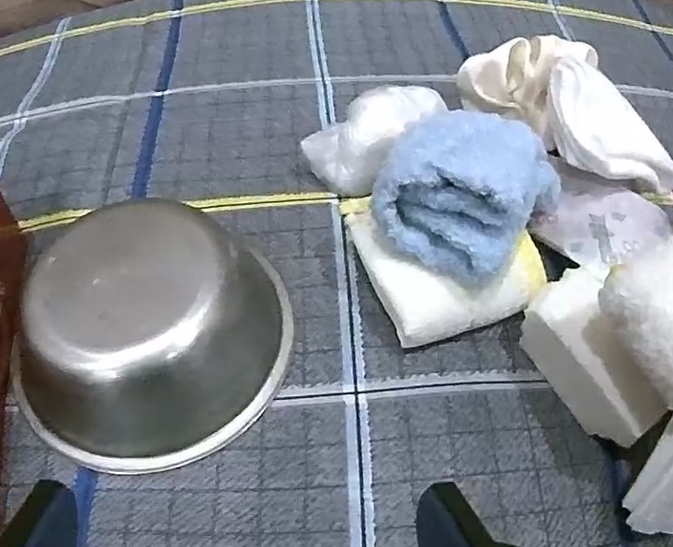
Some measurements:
Prompt: Work out how far the upside-down steel bowl @ column 154, row 331 is from the white sponge block @ column 586, row 356.
A: 0.481 metres
B: 0.158 metres
C: 0.229 metres
D: 0.332 metres
Response: B

Prompt: Work out how far the blue fluffy towel @ column 461, row 199 is from the spot at pixel column 427, row 541.
A: 0.131 metres
B: 0.092 metres
Response: A

Prompt: Work out how far the spot at pixel column 149, row 372 is from the spot at pixel column 181, row 539.
A: 0.061 metres
B: 0.097 metres
C: 0.038 metres
D: 0.024 metres
Response: A

Prompt: Work out how far the spot at pixel column 134, row 42 is from the spot at pixel column 135, row 540.
A: 0.613 metres
B: 1.069 metres
C: 1.864 metres
D: 0.351 metres
Response: D

Prompt: Work out how far the spot at pixel column 639, row 509 is from the spot at pixel column 48, row 45.
A: 2.101 metres
B: 1.013 metres
C: 0.236 metres
D: 0.489 metres
Response: D

